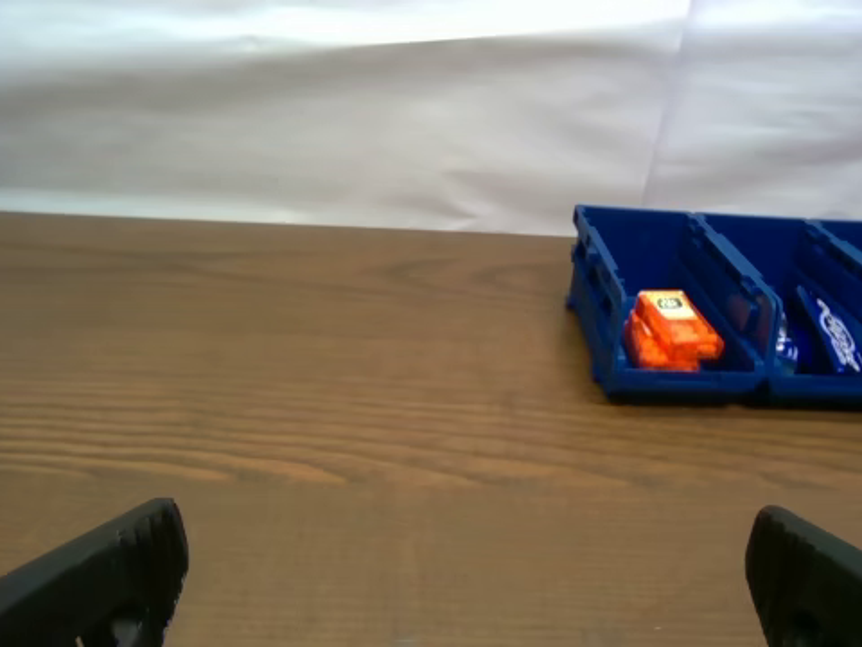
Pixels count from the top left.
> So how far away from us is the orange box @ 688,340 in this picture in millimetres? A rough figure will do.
around 377 mm
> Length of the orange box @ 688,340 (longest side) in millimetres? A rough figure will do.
around 58 mm
